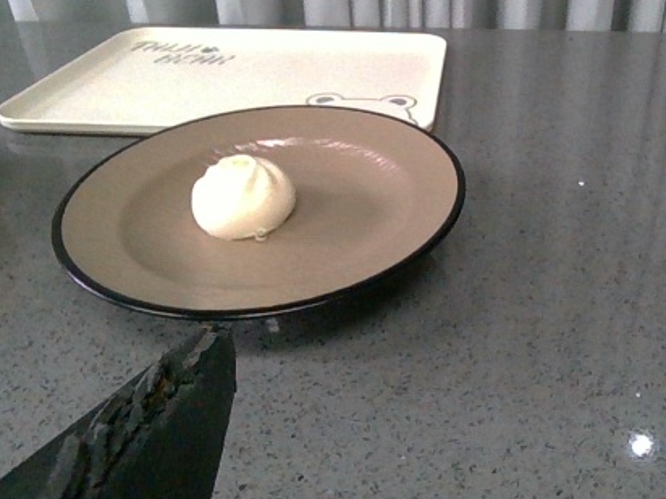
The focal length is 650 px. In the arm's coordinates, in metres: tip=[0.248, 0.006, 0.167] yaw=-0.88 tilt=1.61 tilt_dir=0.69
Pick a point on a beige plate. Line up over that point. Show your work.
Beige plate: at (382, 186)
Where the gripper would land: below the image
Offset right in the image: about -0.040 m
Offset up in the image: about 0.284 m
Image right, in the arm's axes = (cos(yaw), sin(yaw)) = (cos(-0.88), sin(-0.88)) = (0.637, -0.771)
Image up, in the arm's axes = (-sin(yaw), cos(yaw)) = (0.771, 0.637)
Move = offset right * image right + offset up * image up = -0.040 * (0.637, -0.771) + 0.284 * (0.771, 0.637) = (0.193, 0.212) m
Target = tip + move = (0.248, 0.006) + (0.193, 0.212) = (0.441, 0.218) m
Distance to move = sqrt(0.193^2 + 0.212^2) = 0.287 m
Lined up to begin with (within 0.02 m)? 0.287 >= 0.02, so no
